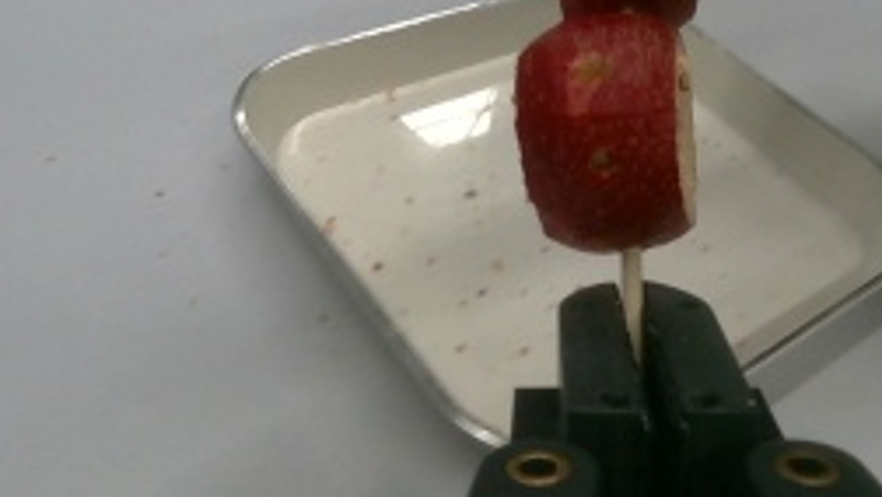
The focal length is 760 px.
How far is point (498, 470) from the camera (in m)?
0.070
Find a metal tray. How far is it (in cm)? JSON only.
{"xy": [376, 113], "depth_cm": 22.9}
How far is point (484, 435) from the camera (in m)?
0.146
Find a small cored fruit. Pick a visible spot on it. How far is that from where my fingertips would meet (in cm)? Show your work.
Where the fingertips would meet: pixel (615, 355), depth ~ 11.4 cm
Small cored fruit: pixel (603, 99), depth ~ 8.3 cm
Forward = object depth - fingertip depth = 8.3 - 11.4 = -3.1 cm
Right of the fingertips ~ -0.4 cm
Down from the fingertips ~ -3.0 cm
Total distance = sqrt(forward**2 + right**2 + down**2) = sqrt((-3.1)**2 + (-0.4)**2 + (-3.0)**2) = 4.3 cm
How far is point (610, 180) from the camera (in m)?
0.085
